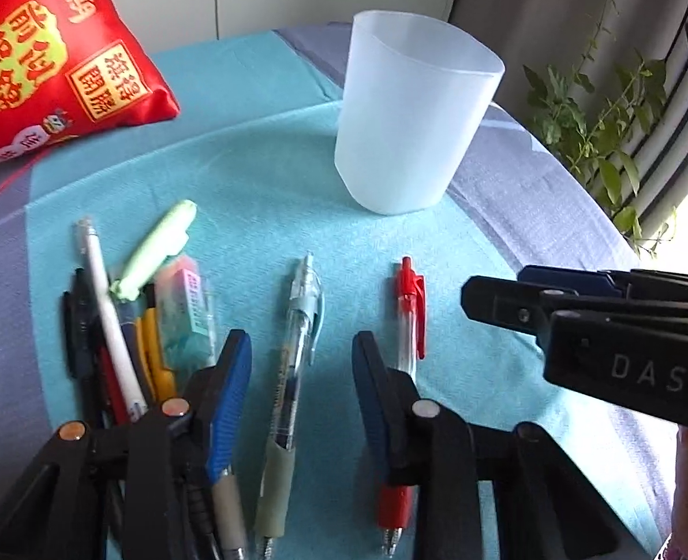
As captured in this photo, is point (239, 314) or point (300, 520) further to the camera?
point (239, 314)

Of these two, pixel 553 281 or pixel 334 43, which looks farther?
pixel 334 43

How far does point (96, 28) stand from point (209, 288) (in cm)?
17.8

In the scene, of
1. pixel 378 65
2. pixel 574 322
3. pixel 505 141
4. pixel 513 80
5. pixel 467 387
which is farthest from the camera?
pixel 513 80

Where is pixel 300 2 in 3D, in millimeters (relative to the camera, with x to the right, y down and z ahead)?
(-62, -471, 467)

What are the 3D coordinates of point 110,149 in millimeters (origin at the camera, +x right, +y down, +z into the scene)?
(-157, -87, 189)

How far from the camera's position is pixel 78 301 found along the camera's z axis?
13.1 cm

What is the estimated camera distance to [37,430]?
4.02 inches

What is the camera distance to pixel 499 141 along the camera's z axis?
0.26 metres

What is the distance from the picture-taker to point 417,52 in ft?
0.54

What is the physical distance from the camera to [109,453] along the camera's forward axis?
6.3 cm

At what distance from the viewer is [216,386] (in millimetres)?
89

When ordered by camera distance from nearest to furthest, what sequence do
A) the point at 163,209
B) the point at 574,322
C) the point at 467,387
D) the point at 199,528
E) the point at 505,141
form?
the point at 574,322 < the point at 199,528 < the point at 467,387 < the point at 163,209 < the point at 505,141

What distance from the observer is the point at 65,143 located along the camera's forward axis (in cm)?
18.6

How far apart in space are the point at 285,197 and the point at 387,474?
158 mm

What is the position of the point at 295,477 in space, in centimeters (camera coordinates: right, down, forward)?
(-1.7, 7.7, 12.2)

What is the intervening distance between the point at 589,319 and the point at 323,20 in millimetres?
662

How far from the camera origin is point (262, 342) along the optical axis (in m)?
0.15

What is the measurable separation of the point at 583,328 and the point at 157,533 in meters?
0.10

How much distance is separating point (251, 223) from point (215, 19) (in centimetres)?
47.3

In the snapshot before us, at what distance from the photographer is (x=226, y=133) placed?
210 mm

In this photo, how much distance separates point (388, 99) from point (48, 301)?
0.629 ft

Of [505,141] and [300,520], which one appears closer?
[300,520]
